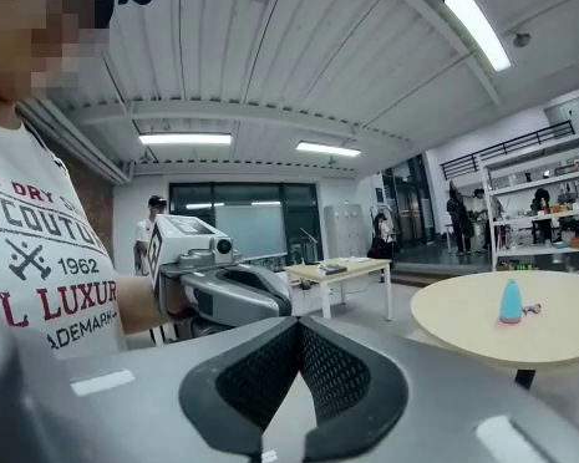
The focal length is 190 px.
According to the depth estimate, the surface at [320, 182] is 4.61 meters from the camera.
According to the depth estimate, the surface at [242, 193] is 4.20 meters from the camera.
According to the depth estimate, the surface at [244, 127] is 2.58 meters from the camera.
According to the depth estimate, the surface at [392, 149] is 3.43 meters from the camera.
